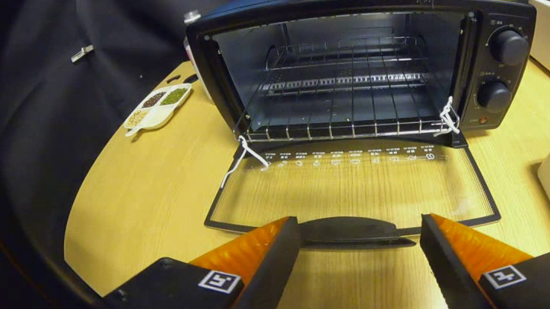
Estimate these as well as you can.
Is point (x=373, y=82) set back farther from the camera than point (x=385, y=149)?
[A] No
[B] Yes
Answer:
B
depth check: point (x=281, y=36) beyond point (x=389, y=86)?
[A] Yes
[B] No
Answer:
A
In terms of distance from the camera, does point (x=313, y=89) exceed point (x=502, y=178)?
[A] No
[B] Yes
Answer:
B
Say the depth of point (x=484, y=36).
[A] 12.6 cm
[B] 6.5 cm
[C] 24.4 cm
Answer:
A
